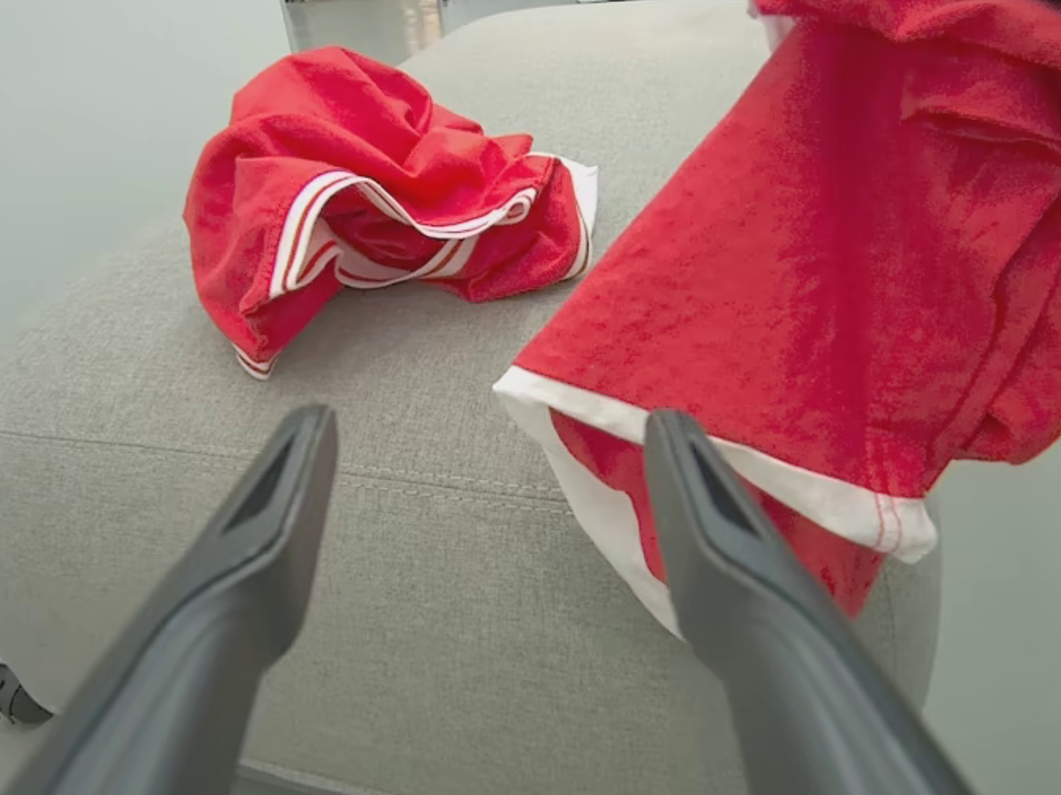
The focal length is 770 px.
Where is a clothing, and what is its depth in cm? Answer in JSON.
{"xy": [359, 192], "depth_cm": 33.2}
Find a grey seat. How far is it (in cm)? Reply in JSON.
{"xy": [485, 701], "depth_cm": 34.3}
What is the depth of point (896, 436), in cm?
19.1
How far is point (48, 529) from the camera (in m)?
0.398
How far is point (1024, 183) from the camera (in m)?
0.163
